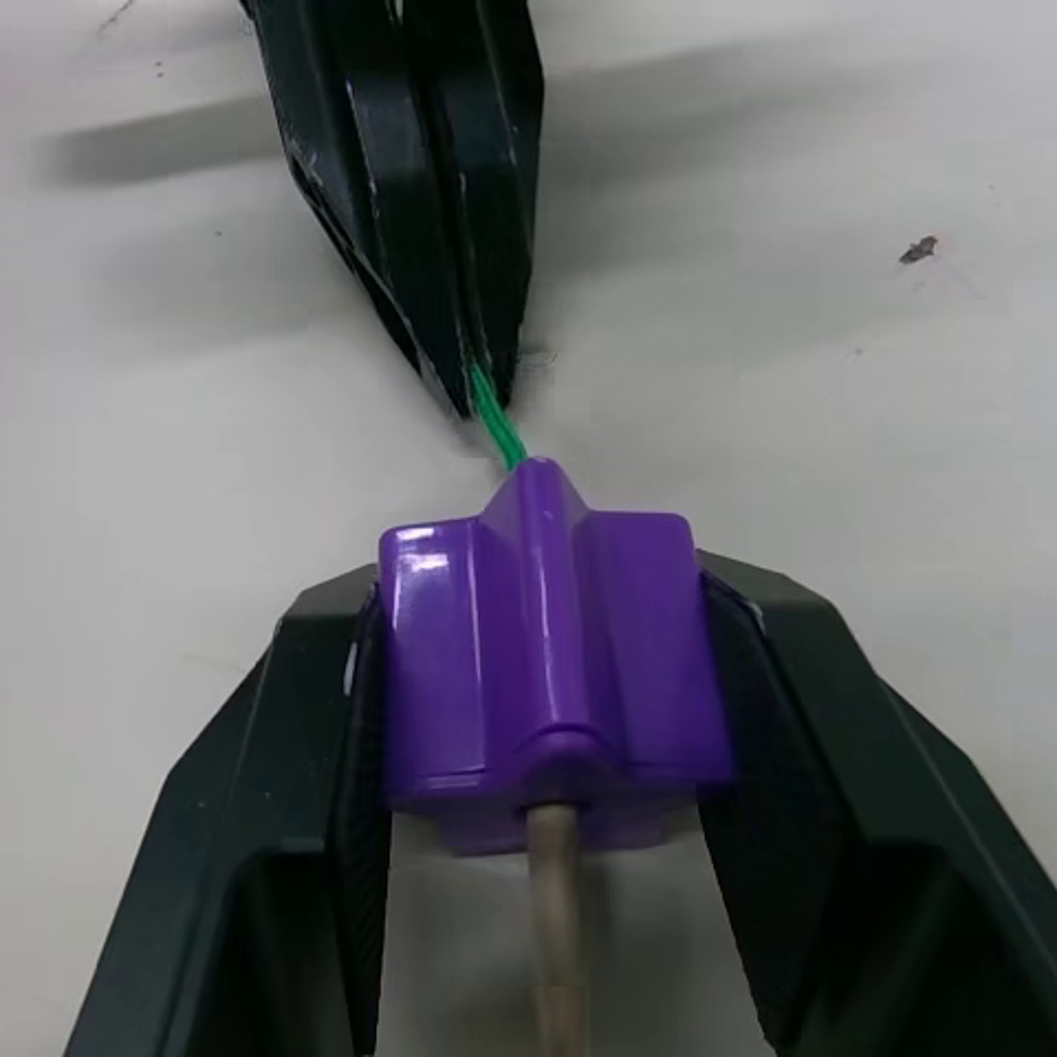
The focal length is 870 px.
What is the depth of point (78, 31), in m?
0.164
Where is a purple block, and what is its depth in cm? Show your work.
Location: (549, 650)
Edge pixels: (545, 458), (559, 801)
Size in pixels = √((559 - 545)² + (801 - 458)²) = 343 px
Physical size ≈ 3.1 cm
Depth = focal length × physical size / size in pixels = 870 × 3.1 / 343 = 7.9 cm
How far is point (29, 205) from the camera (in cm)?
14.4
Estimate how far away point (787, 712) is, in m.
0.066
